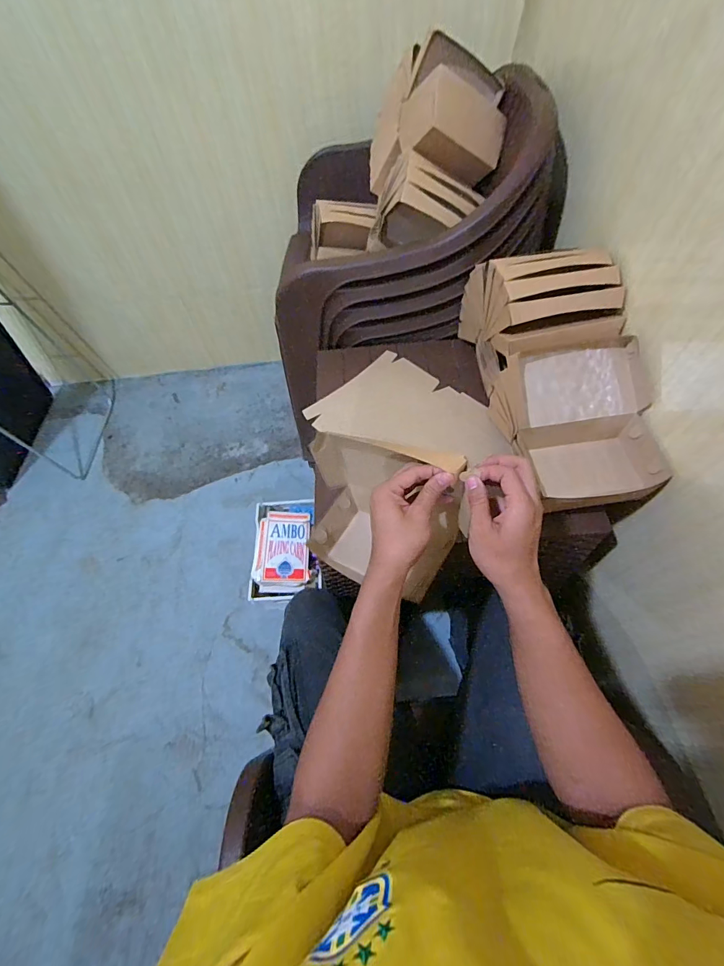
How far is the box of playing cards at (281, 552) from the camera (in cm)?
113.4
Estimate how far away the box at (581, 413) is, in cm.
59.1
